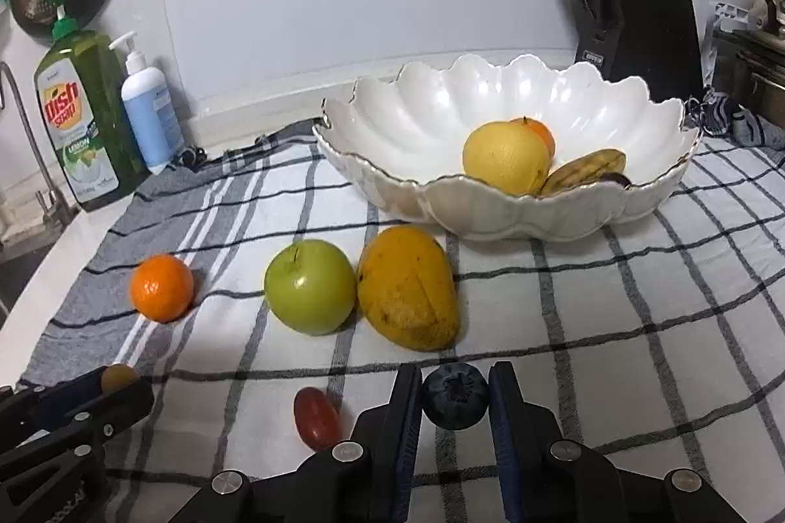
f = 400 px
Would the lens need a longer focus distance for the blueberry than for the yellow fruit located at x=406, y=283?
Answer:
no
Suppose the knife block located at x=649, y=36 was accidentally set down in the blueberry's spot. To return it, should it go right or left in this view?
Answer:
right
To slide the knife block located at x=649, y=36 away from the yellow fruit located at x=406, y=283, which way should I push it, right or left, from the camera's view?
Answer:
right
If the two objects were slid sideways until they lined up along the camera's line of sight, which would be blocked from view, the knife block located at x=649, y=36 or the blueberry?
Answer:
the knife block
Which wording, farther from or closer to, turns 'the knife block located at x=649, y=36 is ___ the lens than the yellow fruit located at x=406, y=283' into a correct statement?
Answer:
farther from
